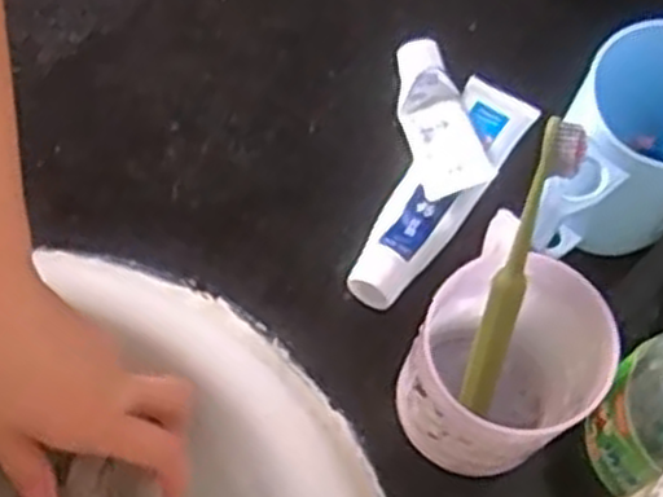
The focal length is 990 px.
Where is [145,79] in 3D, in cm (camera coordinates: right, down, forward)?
(-11.4, -10.1, 59.8)

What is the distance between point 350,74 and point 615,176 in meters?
0.181

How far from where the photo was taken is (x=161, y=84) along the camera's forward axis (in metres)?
0.596

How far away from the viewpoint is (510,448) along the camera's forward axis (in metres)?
0.447

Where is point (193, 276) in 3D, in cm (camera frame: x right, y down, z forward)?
(-7.8, 1.6, 54.6)

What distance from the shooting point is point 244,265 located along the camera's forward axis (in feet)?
1.811

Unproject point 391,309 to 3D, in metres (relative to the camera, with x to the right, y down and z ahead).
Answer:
(0.031, 0.034, 0.541)

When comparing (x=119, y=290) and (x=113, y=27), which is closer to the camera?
(x=119, y=290)

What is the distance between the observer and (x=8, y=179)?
0.404 meters

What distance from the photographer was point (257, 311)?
540 mm

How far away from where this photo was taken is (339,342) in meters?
0.532

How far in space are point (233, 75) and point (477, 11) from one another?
0.156 meters

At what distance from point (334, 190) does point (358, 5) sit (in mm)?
126

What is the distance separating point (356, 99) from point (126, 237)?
0.160 m

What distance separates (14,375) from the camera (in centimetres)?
41.4

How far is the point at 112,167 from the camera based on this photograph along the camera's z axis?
1.887 feet

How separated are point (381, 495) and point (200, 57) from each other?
28.5 centimetres

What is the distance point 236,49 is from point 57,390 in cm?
27.1

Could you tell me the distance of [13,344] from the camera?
41.1cm

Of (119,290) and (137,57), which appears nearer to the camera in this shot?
(119,290)
